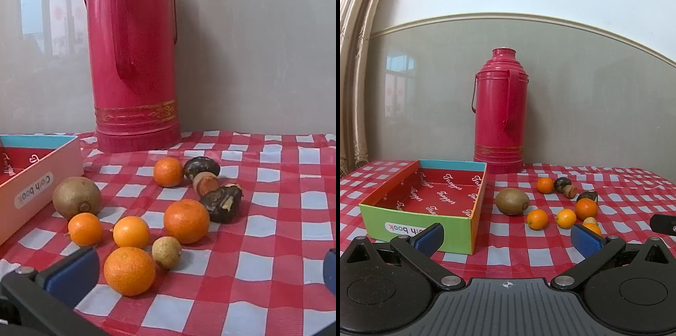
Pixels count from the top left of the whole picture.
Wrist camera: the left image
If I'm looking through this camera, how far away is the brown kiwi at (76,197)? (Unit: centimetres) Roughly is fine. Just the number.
37
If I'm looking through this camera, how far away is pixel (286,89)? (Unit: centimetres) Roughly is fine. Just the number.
61
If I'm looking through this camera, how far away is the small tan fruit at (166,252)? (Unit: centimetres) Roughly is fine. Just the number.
28
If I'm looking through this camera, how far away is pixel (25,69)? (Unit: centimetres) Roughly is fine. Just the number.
77
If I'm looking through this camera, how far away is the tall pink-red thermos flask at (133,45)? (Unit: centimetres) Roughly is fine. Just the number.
51
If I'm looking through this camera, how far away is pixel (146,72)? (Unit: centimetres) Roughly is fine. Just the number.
53
